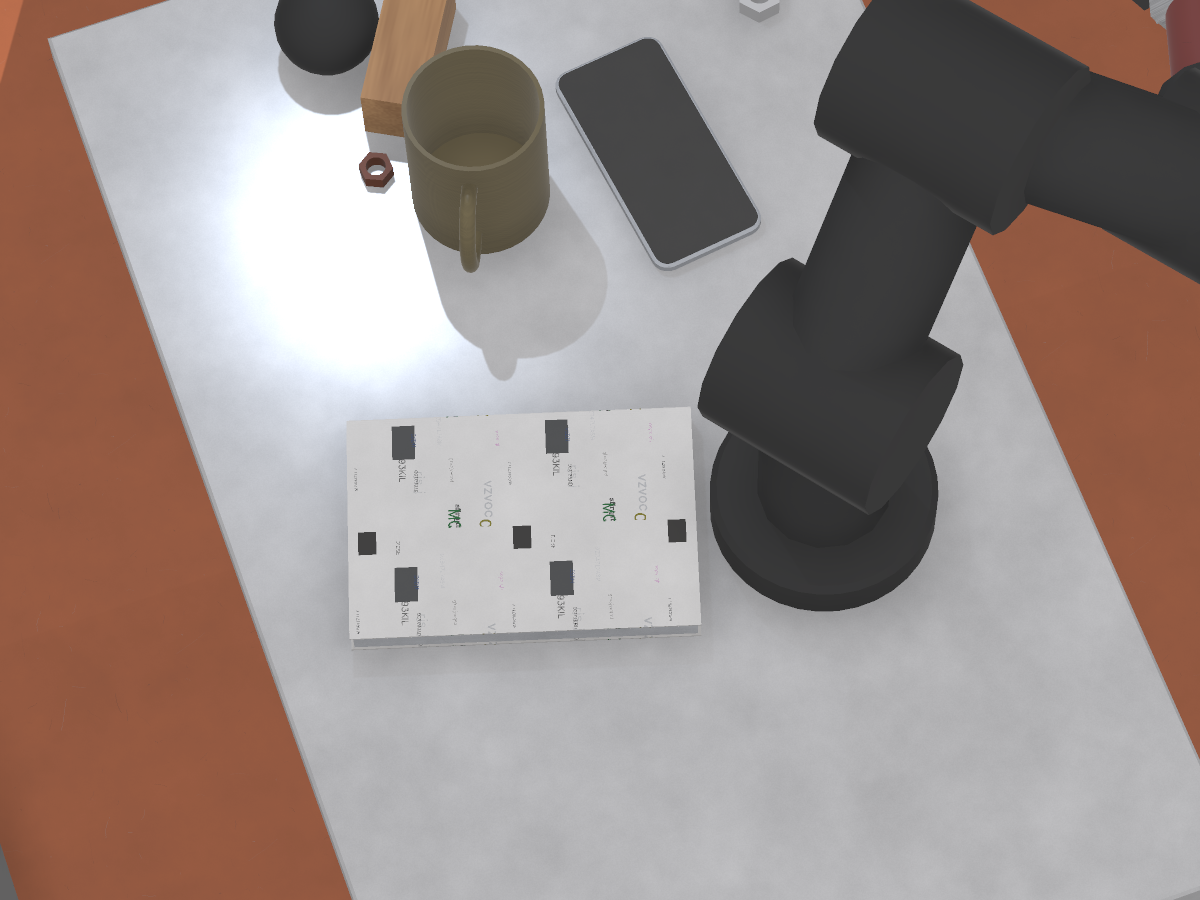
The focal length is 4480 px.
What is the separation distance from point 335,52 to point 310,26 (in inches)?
0.91

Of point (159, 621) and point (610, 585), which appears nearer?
point (610, 585)

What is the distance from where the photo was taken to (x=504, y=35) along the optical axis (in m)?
2.88

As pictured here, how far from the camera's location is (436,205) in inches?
109.30

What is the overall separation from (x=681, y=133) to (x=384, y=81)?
0.627ft

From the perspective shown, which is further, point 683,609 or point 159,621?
point 159,621

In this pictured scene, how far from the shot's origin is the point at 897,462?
8.415ft

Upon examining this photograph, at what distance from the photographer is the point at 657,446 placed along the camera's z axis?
107.99 inches

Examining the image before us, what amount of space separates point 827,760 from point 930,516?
161 mm

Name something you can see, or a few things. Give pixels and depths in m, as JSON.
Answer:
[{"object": "phone", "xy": [658, 154], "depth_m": 2.837}, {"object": "book", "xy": [522, 528], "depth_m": 2.722}]

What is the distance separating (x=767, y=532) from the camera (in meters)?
2.70

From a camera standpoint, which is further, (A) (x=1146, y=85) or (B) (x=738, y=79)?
(A) (x=1146, y=85)

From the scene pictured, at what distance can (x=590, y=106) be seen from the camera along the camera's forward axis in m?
2.85

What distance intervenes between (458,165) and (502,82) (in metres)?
0.08

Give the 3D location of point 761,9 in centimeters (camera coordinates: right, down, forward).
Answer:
(10.3, -28.2, 287.3)

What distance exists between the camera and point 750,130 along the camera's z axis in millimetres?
2852

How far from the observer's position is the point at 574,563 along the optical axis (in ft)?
8.90

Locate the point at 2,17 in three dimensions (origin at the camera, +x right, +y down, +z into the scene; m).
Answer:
(-0.487, -0.352, 3.653)
